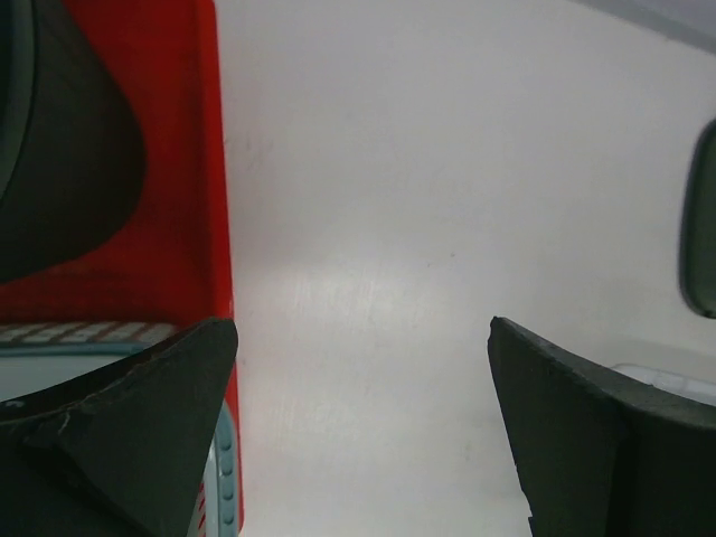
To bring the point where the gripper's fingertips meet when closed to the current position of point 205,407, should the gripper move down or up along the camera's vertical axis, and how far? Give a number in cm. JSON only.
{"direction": "down", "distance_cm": 2.1}

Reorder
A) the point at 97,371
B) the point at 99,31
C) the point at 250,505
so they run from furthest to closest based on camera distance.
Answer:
the point at 250,505 → the point at 99,31 → the point at 97,371

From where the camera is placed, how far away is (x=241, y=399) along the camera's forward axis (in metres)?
0.420

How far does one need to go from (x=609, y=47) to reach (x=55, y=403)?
577 mm

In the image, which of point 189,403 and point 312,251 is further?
point 312,251

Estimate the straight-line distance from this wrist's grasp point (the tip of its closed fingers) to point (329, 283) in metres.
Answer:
0.279

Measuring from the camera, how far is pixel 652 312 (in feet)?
1.724

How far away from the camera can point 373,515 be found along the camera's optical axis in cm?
46.8

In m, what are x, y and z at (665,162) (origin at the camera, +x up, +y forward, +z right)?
(0.128, 0.504, 0.357)

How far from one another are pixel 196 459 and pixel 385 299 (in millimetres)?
332

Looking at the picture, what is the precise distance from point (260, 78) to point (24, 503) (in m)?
0.391

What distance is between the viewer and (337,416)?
445 mm

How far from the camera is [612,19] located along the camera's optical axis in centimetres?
46.8

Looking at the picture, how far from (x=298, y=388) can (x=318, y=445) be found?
0.065m

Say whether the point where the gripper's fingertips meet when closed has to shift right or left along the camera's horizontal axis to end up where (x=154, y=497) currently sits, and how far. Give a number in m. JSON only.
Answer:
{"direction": "left", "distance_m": 0.045}

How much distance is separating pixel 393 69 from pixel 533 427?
0.388m

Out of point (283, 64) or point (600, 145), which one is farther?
point (600, 145)

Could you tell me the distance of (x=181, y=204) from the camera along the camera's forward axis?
0.377 metres

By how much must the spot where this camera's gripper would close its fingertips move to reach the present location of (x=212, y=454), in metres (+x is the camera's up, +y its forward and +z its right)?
(-0.082, 0.091, -0.081)

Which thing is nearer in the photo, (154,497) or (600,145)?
(154,497)

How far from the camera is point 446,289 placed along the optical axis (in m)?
0.457

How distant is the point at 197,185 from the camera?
378mm

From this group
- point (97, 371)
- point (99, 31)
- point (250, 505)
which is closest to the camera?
point (97, 371)

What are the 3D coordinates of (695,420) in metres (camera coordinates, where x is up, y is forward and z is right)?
(-0.022, 0.065, 0.050)

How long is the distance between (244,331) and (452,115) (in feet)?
0.964

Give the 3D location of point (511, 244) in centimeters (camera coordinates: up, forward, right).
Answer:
(3.1, 46.9, 16.4)

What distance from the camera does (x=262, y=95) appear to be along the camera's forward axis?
1.291 ft
